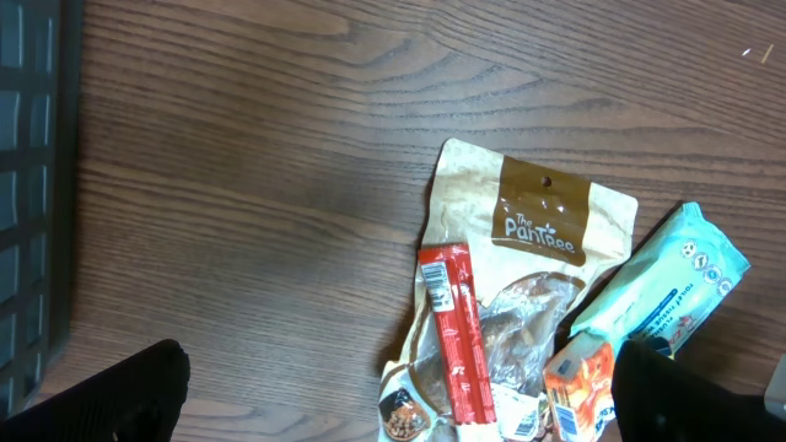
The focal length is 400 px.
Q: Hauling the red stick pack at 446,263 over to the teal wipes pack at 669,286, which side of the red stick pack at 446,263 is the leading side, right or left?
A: right
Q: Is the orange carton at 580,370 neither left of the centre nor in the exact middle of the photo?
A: yes
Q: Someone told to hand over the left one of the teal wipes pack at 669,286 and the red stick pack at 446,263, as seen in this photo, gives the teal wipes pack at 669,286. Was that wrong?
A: yes
